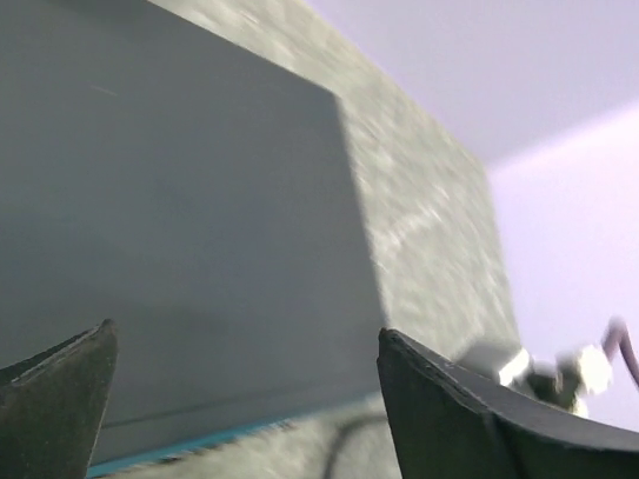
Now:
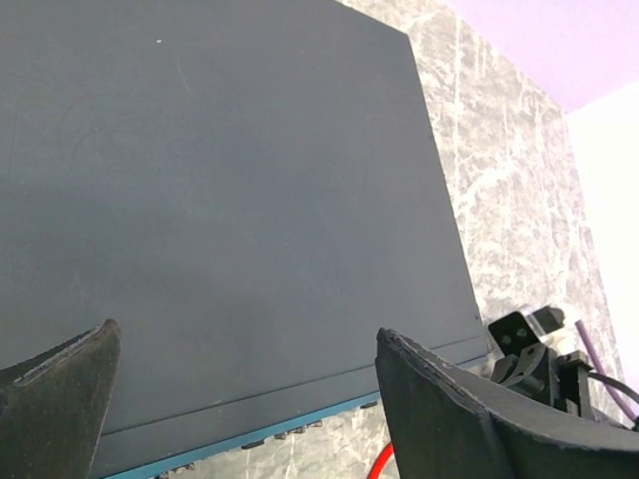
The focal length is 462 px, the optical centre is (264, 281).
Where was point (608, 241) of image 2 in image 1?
[522, 287]
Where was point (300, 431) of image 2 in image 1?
[220, 450]
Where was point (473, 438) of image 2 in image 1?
on the gripper
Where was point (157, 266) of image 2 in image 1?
[86, 288]
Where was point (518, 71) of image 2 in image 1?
[443, 131]
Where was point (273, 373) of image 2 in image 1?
[193, 392]
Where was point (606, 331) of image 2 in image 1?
hidden
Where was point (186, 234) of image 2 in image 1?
[117, 261]
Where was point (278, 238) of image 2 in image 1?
[205, 268]
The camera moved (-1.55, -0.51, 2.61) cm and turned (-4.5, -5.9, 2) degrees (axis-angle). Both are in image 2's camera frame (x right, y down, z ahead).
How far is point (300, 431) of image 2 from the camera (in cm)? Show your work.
Same point in image 1: (220, 450)
Lens distortion: small
With the camera's turn undone = (220, 450) rotated by (4.5, 5.9, -2) degrees = (273, 410)
Shift in x = 273 − 300 = -27 px
Pixels from centre = 273 − 264 = 9 px
Depth = (focal length × move right − pixels from centre × move ahead) / shift = (462 × (-1.55) − 9 × 2.61) / (-27) = (-716.1 − 23.49) / (-27) = -739.59 / (-27) = 27.4 cm
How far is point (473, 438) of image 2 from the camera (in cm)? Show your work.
Same point in image 1: it moves with the camera, so can't triangulate
Depth by eye ≈ 8.1 cm
